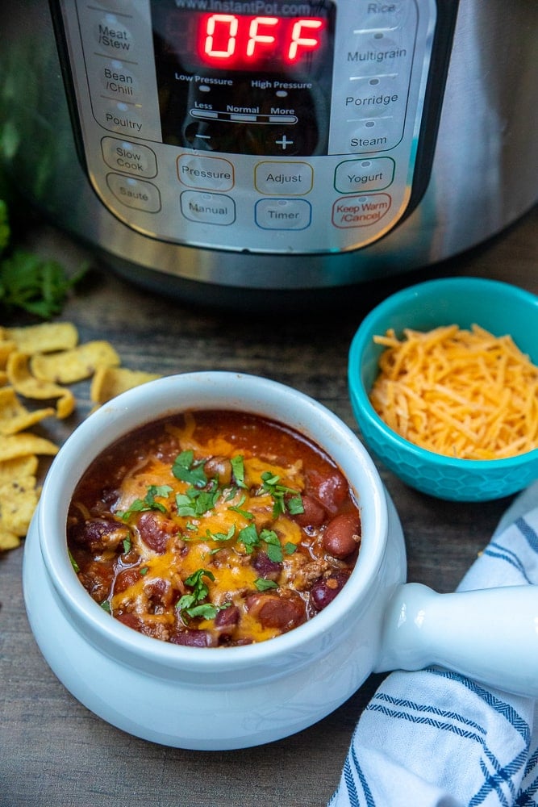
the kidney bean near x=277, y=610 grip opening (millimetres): 10
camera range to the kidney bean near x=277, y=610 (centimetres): 41.6
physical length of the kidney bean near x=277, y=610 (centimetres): 1.9
